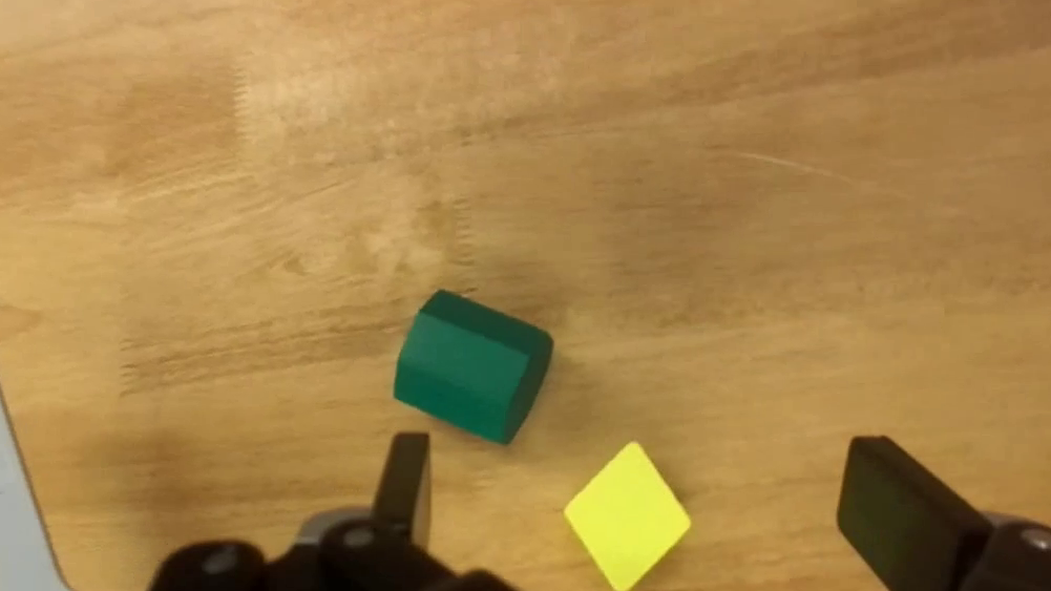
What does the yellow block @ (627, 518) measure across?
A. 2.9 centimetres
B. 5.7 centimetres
A. 2.9 centimetres

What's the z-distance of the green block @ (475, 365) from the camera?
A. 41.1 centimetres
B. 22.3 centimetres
B. 22.3 centimetres

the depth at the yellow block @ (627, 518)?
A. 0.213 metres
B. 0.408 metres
A. 0.213 metres

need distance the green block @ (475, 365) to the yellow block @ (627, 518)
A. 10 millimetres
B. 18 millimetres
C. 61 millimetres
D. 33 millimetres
C. 61 millimetres

